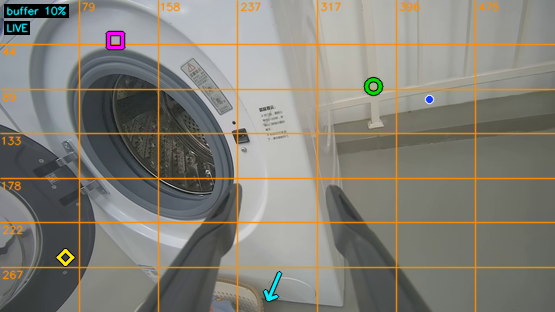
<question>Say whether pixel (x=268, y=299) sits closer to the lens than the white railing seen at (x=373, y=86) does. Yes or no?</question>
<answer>Yes</answer>
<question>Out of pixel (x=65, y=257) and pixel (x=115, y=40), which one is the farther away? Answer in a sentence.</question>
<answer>My answer is pixel (x=65, y=257).</answer>
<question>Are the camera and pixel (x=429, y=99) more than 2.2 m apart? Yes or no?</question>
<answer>No</answer>
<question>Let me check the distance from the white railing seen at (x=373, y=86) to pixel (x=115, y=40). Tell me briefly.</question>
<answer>Roughly 0.930 m in a straight line.</answer>
